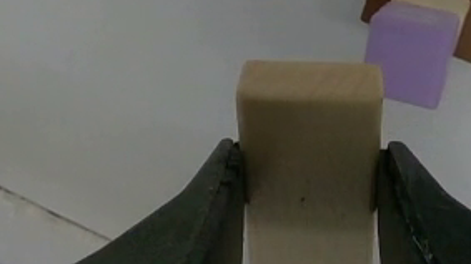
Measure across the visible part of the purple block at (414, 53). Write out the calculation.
Physical span ≈ 2.9 cm
Opposite edges: (368, 42), (447, 62)
Span in the image = sqrt((447 - 368)^2 + (62 - 42)^2) = 81 px
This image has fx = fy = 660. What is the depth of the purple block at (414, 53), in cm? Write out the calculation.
Depth = focal length * physical span / span in the image = 660 * 2.9 / 81 = 23.6 cm
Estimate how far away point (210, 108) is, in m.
0.372
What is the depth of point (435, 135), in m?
0.336
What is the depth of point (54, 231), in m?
0.435
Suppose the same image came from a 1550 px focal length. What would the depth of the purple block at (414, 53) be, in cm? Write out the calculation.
Depth = focal length * physical span / span in the image = 1550 * 2.9 / 81 = 55.5 cm
